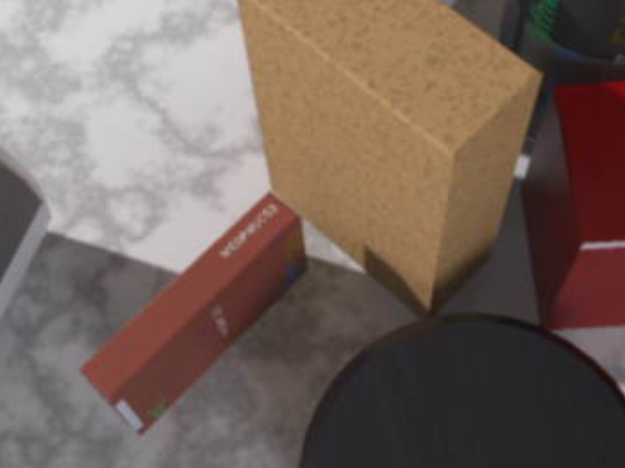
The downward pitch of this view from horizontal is 64°.
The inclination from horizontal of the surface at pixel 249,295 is 90°.
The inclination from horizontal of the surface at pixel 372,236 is 90°.
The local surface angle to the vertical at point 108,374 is 90°.
